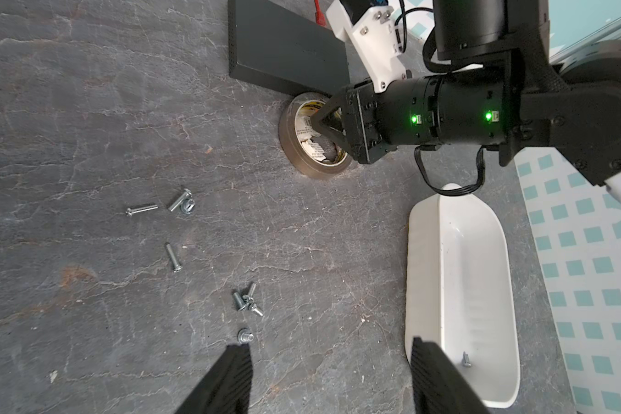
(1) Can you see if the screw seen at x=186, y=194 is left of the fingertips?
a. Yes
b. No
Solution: a
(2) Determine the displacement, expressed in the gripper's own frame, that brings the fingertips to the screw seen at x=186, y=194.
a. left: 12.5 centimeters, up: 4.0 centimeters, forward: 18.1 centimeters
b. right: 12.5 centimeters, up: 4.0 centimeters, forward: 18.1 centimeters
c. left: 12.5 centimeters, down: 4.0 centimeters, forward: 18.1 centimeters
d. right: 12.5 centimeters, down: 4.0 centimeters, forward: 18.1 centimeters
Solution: c
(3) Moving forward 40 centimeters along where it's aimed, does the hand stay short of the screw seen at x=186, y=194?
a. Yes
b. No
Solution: b
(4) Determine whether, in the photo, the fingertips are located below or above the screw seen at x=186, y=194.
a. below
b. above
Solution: a
